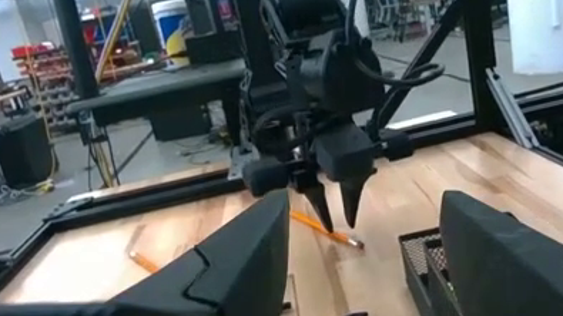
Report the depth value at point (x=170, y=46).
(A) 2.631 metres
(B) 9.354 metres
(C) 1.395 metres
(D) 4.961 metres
(C) 1.395 metres
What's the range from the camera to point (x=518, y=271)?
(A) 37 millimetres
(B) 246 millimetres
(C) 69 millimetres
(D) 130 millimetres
(C) 69 millimetres
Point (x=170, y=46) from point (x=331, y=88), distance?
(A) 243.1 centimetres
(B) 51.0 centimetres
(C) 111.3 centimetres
(C) 111.3 centimetres
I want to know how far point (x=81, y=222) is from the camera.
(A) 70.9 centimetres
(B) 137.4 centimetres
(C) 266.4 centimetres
(A) 70.9 centimetres
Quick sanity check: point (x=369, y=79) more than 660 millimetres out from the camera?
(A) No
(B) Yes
(A) No
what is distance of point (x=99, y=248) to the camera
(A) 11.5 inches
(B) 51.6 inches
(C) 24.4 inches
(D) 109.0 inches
(C) 24.4 inches
